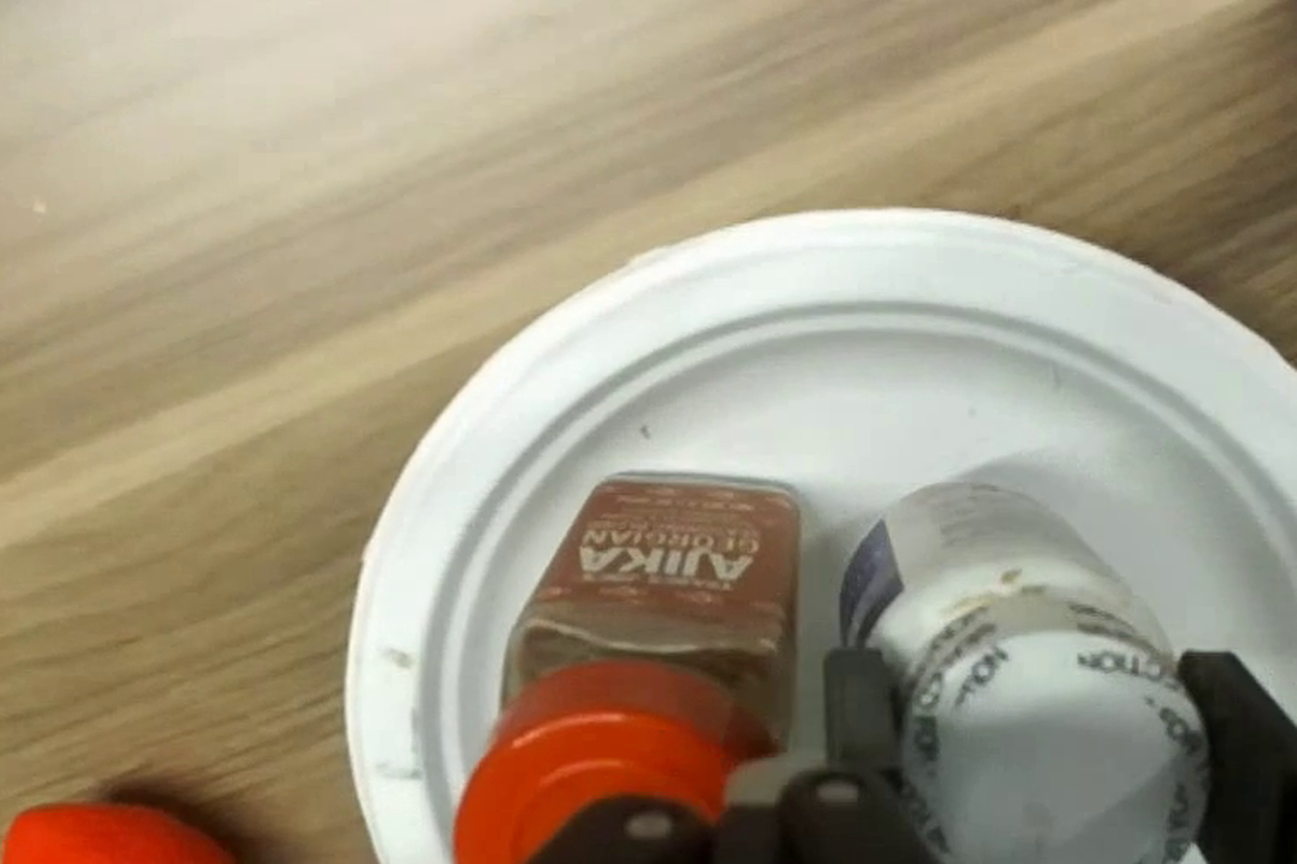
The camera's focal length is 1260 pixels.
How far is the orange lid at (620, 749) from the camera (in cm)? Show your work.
Actual size ≈ 4.0 cm
Opposite edges: (457, 810), (739, 705)
Size in the image = sqrt((739 - 457)^2 + (810 - 705)^2) = 301 px
Distance from the camera = focal length * actual size / size in the image = 1260 * 4.0 / 301 = 16.7 cm
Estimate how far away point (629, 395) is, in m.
0.238
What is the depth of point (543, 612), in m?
0.193
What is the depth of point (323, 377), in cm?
25.2
